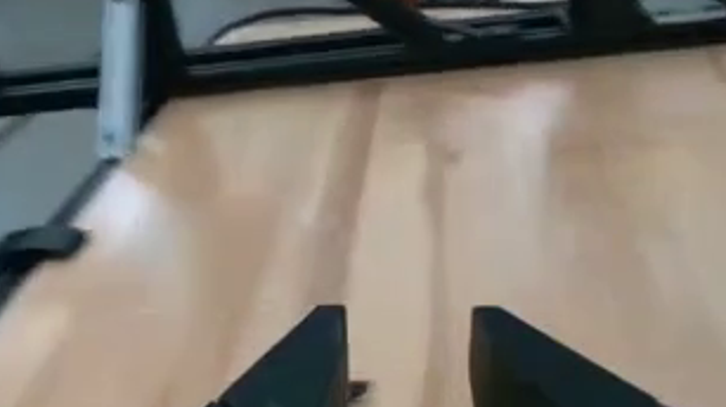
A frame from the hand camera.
(1) Say which is more distant from the camera: the point at (391, 318) or the point at (117, 225).
Solution: The point at (117, 225) lies farther out.
(2) depth of the point at (679, 98)
(in mm)
Solution: That's 505 mm.
(3) Judge whether the point at (396, 341) lies more than 200 mm away from the camera.
Solution: yes
(4) Estimate, in the real 3D scene, the distance from the point at (644, 41) to the point at (573, 285). (in mm)
Solution: They're about 304 mm apart.
(5) Along the viewing direction, how far away is the point at (644, 41) in mm?
Solution: The point at (644, 41) sits about 582 mm away.
(6) the point at (143, 254) or the point at (573, 285) nearer to camera
Solution: Should be the point at (573, 285).
